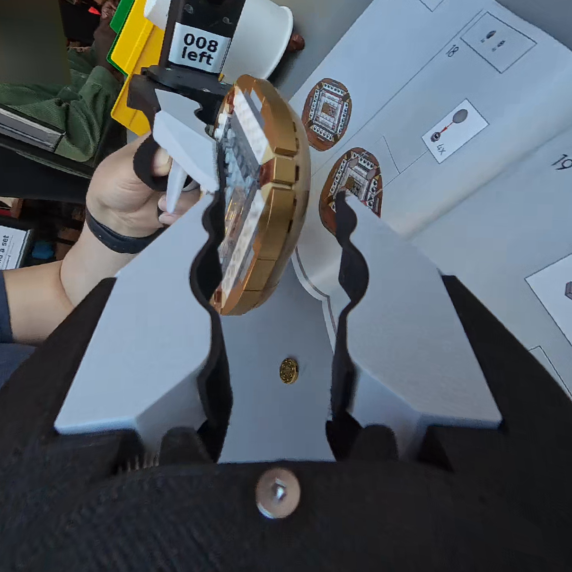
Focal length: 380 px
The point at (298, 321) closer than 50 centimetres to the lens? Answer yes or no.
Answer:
yes
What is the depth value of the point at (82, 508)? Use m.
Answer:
0.054 metres from the camera.
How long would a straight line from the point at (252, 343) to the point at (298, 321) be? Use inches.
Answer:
That's roughly 2.1 inches.
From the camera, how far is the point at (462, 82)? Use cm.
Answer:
About 18.1 centimetres.
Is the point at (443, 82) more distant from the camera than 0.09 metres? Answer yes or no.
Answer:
yes
